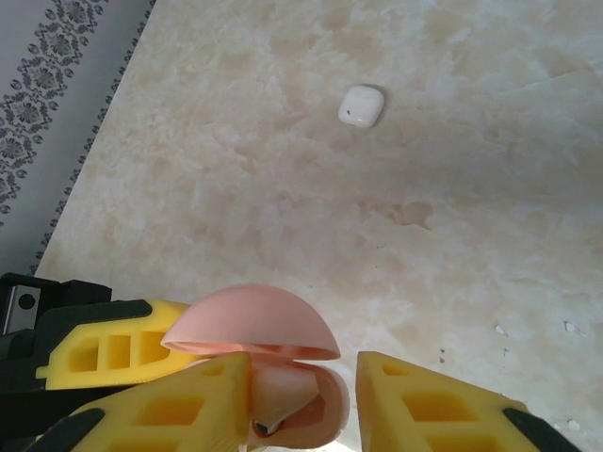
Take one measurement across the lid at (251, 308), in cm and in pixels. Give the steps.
Real size: about 1.9 cm
Endpoints: (250, 352), (253, 285)
Size in the image = sqrt((253 - 250)^2 + (352 - 285)^2) = 67 px
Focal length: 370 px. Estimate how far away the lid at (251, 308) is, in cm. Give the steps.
Depth = focal length * real size / size in the image = 370 * 1.9 / 67 = 10.5 cm
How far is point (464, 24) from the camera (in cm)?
39.8
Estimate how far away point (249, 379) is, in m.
0.091
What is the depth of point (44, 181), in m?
0.607
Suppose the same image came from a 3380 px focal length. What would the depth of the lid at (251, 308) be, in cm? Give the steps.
Depth = focal length * real size / size in the image = 3380 * 1.9 / 67 = 95.9 cm
